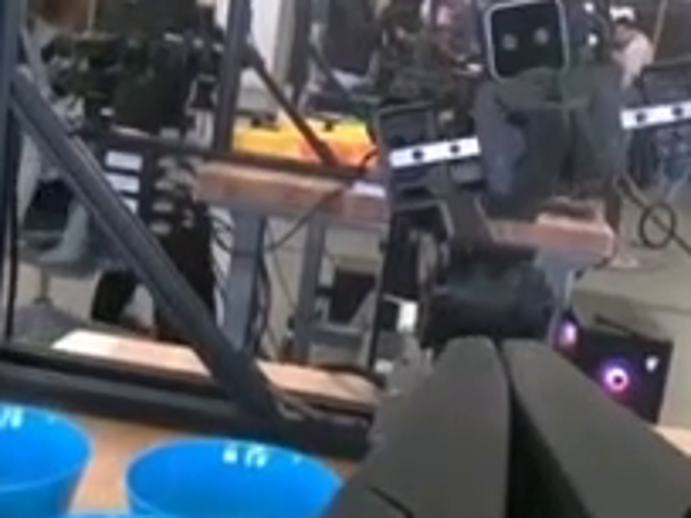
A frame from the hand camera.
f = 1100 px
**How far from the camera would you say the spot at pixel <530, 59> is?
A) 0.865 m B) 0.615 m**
B) 0.615 m

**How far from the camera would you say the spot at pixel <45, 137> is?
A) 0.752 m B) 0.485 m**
A) 0.752 m

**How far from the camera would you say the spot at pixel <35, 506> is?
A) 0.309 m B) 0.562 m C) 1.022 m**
B) 0.562 m

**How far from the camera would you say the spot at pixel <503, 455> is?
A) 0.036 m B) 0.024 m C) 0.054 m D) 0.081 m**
D) 0.081 m

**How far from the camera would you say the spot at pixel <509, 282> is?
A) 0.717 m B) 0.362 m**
A) 0.717 m

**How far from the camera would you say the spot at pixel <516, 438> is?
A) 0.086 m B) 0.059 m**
A) 0.086 m

